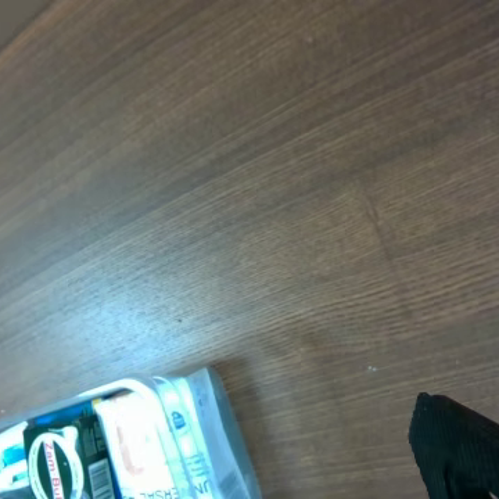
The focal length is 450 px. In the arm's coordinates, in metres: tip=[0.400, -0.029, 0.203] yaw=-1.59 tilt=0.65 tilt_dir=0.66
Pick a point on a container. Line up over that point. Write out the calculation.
Container: pixel (139, 438)
Going straight down, the gripper lands at: (354, 320)
Offset right in the picture: about -0.133 m
Offset up in the picture: about -0.081 m
Picture right, in the arm's axes = (cos(yaw), sin(yaw)) = (cos(-1.59), sin(-1.59)) = (-0.019, -1.000)
Picture up, in the arm's axes = (-sin(yaw), cos(yaw)) = (1.000, -0.019)
Move = offset right * picture right + offset up * picture up = -0.133 * (-0.019, -1.000) + (-0.081) * (1.000, -0.019) = (-0.078, 0.135) m
New position = tip + move = (0.400, -0.029) + (-0.078, 0.135) = (0.322, 0.106) m
Distance to move = sqrt((-0.078)^2 + 0.135^2) = 0.156 m
Already lined up (within 0.02 m)? 0.156 >= 0.02, so no
